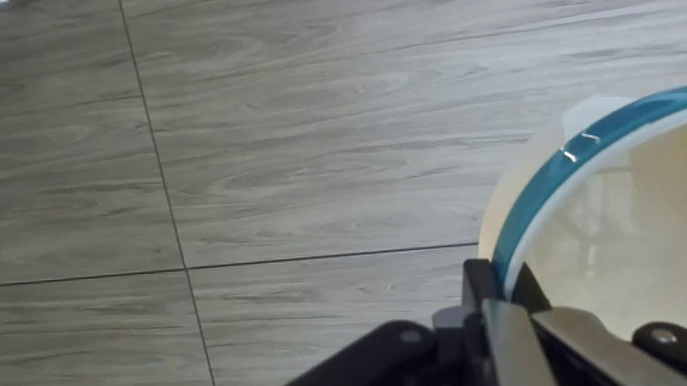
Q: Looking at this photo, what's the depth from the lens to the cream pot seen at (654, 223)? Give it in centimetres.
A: 18.6cm.
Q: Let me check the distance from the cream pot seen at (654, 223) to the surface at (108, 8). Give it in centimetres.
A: 81.8cm.
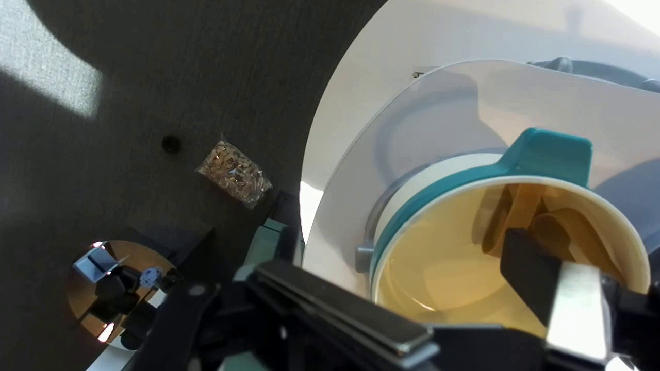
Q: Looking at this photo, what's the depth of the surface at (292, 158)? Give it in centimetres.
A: 147.7cm.
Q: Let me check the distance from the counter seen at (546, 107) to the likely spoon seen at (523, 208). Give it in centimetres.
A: 7.6cm.
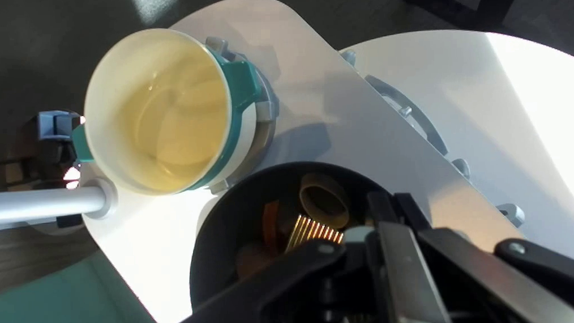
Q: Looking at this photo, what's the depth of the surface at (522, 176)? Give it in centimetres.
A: 70.7cm.
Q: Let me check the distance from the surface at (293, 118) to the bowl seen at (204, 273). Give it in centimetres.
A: 14.9cm.
